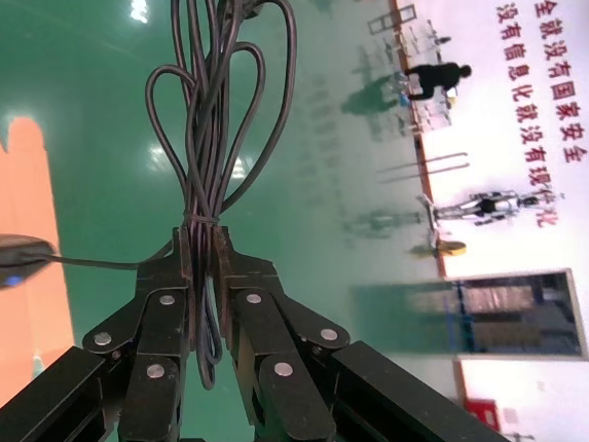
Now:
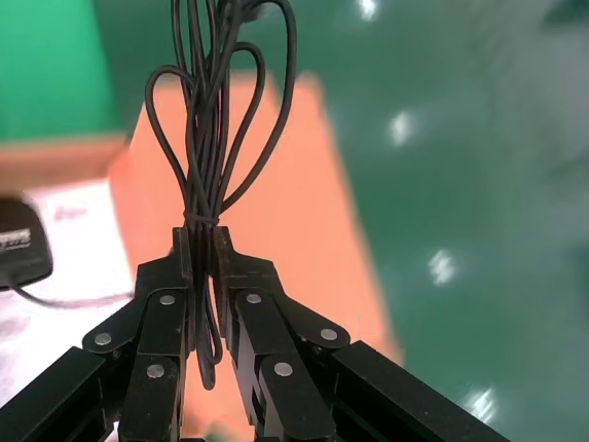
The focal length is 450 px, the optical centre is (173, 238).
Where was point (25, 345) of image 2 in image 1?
out of view
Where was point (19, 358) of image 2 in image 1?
out of view
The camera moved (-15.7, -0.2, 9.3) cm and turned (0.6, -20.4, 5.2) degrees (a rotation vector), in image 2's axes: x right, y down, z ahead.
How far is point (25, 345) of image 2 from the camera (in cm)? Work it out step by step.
Same point in image 1: out of view, so can't triangulate
Depth ≈ 37.0 cm
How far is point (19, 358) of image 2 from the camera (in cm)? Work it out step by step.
Same point in image 1: out of view, so can't triangulate
Depth ≈ 36.4 cm
